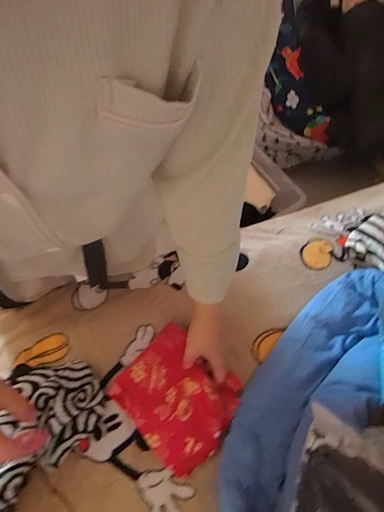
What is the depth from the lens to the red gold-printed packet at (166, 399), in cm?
45.8
